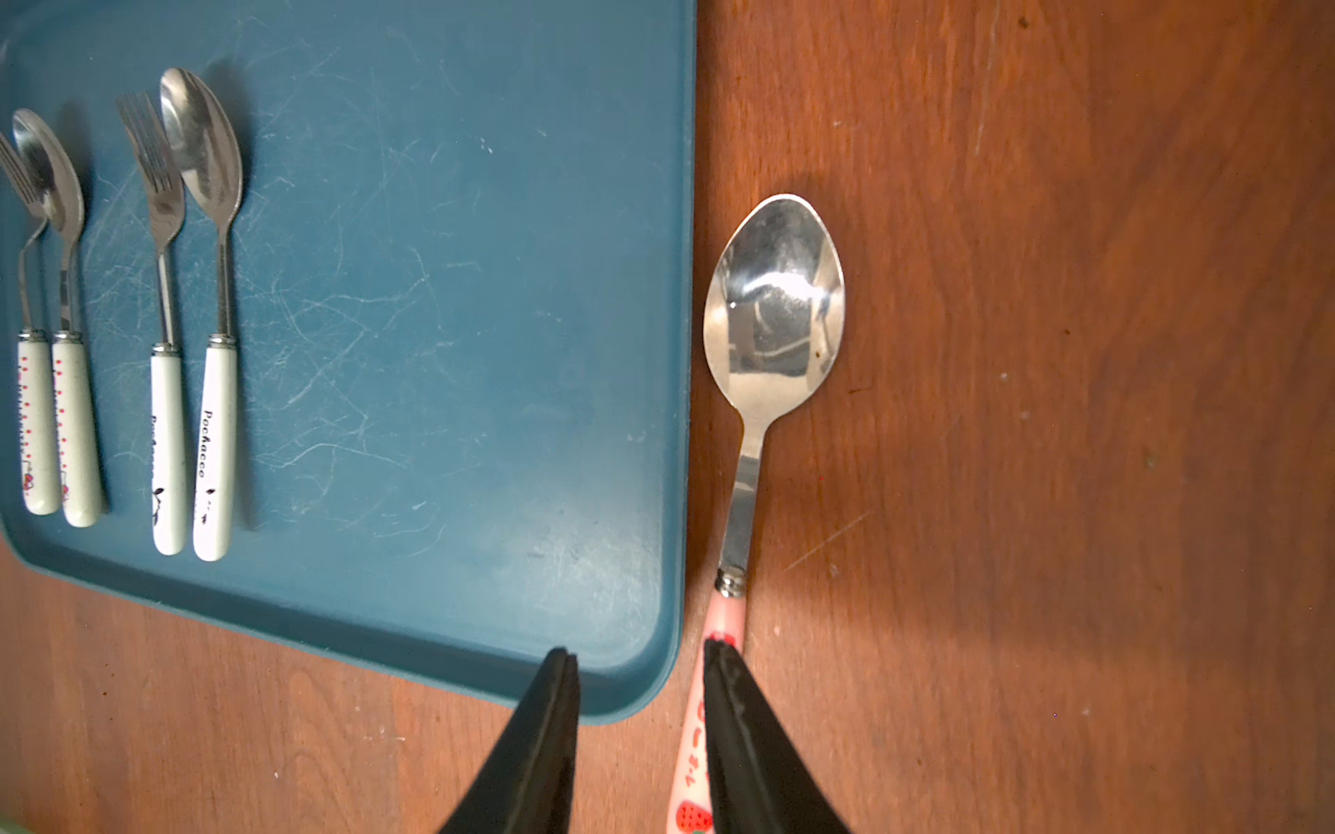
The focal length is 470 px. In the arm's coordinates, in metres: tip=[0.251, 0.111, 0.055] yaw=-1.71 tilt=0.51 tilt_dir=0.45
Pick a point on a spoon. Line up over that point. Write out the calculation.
Spoon: at (776, 288)
Going straight down, the gripper lands at: (685, 605)
Error right in the picture ≈ 0.022 m
Error up in the picture ≈ 0.078 m
Picture right, in the arm's axes = (cos(yaw), sin(yaw)) = (cos(-1.71), sin(-1.71)) = (-0.139, -0.990)
Picture up, in the arm's axes = (-sin(yaw), cos(yaw)) = (0.990, -0.139)
Move = error right · picture right + error up · picture up = 0.022 · (-0.139, -0.990) + 0.078 · (0.990, -0.139) = (0.074, -0.033) m
Goal = tip + move = (0.251, 0.111) + (0.074, -0.033) = (0.325, 0.078) m
Length of the move = √(0.074² + (-0.033)²) = 0.081 m
Already lined up (within 0.02 m)? 0.081 ≥ 0.02, so no
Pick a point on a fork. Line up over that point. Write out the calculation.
Fork: at (141, 123)
Going straight down, the gripper lands at: (685, 605)
Error right in the picture ≈ -0.239 m
Error up in the picture ≈ 0.157 m
Picture right, in the arm's axes = (cos(yaw), sin(yaw)) = (cos(-1.71), sin(-1.71)) = (-0.139, -0.990)
Picture up, in the arm's axes = (-sin(yaw), cos(yaw)) = (0.990, -0.139)
Move = error right · picture right + error up · picture up = -0.239 · (-0.139, -0.990) + 0.157 · (0.990, -0.139) = (0.189, 0.215) m
Goal = tip + move = (0.251, 0.111) + (0.189, 0.215) = (0.440, 0.326) m
Length of the move = √(0.189² + 0.215²) = 0.286 m
Already lined up (within 0.02 m)? 0.286 ≥ 0.02, so no
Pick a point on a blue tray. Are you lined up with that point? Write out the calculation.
Blue tray: at (461, 238)
Going straight down, the gripper lands at: (685, 605)
Error right in the picture ≈ -0.078 m
Error up in the picture ≈ 0.099 m
Picture right, in the arm's axes = (cos(yaw), sin(yaw)) = (cos(-1.71), sin(-1.71)) = (-0.139, -0.990)
Picture up, in the arm's axes = (-sin(yaw), cos(yaw)) = (0.990, -0.139)
Move = error right · picture right + error up · picture up = -0.078 · (-0.139, -0.990) + 0.099 · (0.990, -0.139) = (0.109, 0.063) m
Goal = tip + move = (0.251, 0.111) + (0.109, 0.063) = (0.360, 0.174) m
Length of the move = √(0.109² + 0.063²) = 0.126 m
Lined up (within 0.02 m)? 0.126 ≥ 0.02, so no
